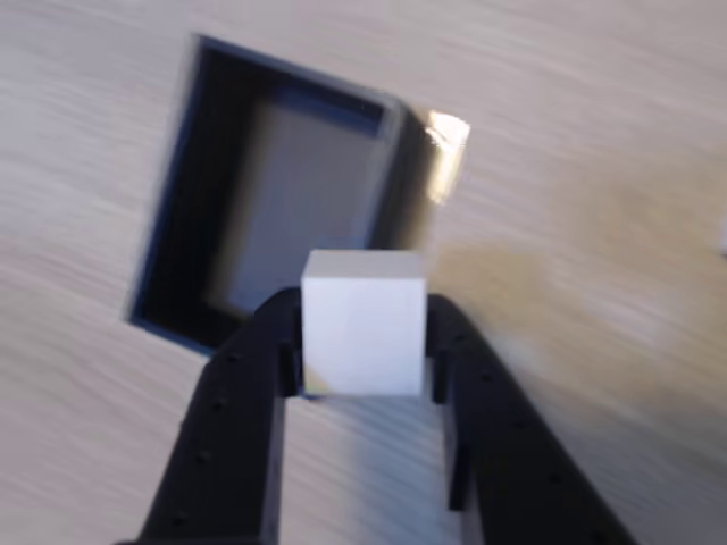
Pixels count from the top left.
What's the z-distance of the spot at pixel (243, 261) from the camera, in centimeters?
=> Roughly 16.9 centimeters.
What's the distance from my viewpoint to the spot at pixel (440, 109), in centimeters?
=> I'd estimate 16.0 centimeters.
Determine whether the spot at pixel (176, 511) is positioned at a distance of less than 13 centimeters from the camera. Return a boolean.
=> True
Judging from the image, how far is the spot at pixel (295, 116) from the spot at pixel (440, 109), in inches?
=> Best guess: 1.8 inches.
